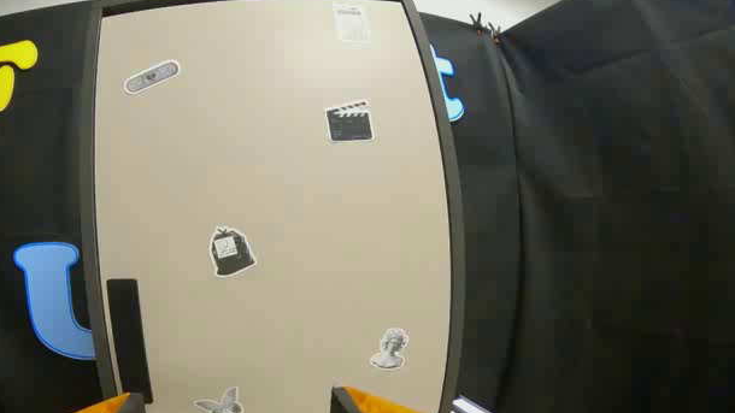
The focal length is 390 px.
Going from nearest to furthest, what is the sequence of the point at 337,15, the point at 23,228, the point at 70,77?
1. the point at 337,15
2. the point at 23,228
3. the point at 70,77

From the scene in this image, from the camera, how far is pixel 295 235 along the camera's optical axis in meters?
0.363

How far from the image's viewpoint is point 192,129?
1.141 ft

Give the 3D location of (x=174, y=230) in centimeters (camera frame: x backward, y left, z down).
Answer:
(-33.6, 17.9, 2.5)

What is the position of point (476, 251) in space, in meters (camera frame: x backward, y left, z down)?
(-1.048, -0.303, 0.130)

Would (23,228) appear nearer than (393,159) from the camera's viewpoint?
No

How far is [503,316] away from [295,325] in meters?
0.875

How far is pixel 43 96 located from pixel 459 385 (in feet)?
4.541

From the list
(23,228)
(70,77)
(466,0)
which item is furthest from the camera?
(466,0)

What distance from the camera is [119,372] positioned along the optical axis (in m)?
0.305

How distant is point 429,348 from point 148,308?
0.948ft

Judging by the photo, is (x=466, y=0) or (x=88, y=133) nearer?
(x=88, y=133)

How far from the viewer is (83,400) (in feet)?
1.943

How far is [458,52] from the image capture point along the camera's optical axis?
1.119 m

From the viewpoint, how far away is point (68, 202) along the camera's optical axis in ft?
2.125

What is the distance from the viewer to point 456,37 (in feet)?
3.705

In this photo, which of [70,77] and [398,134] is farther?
[70,77]

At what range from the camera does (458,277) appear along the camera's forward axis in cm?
39.3

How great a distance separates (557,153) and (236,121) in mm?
944

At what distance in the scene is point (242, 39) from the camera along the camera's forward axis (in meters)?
0.368

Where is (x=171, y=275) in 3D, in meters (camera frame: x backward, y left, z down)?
(-0.332, 0.181, 0.075)

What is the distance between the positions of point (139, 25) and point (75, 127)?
0.508m

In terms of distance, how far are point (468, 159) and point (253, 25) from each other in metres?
0.803
